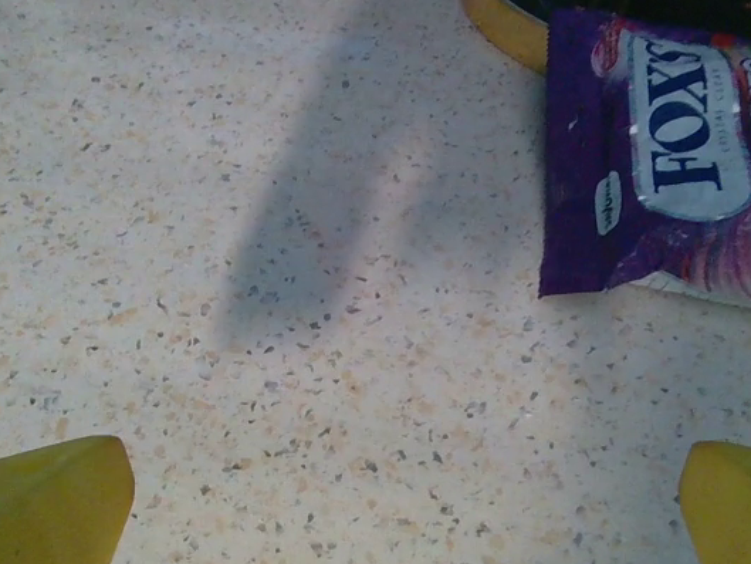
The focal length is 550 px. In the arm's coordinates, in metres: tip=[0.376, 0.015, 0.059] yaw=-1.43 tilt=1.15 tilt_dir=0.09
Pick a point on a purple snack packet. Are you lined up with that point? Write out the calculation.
Purple snack packet: pixel (697, 171)
Where the gripper would land if it went straight down: (381, 538)
Gap right in the image ≈ 0.093 m
Gap up in the image ≈ 0.102 m
Image right, in the arm's axes = (cos(yaw), sin(yaw)) = (cos(-1.43), sin(-1.43)) = (0.140, -0.990)
Image up, in the arm's axes = (-sin(yaw), cos(yaw)) = (0.990, 0.140)
Move = gap right * image right + gap up * image up = 0.093 * (0.140, -0.990) + 0.102 * (0.990, 0.140) = (0.114, -0.078) m
New position = tip + move = (0.376, 0.015) + (0.114, -0.078) = (0.490, -0.063) m
Length of the move = sqrt(0.114^2 + (-0.078)^2) = 0.138 m
Lined up (within 0.02 m)? 0.138 >= 0.02, so no
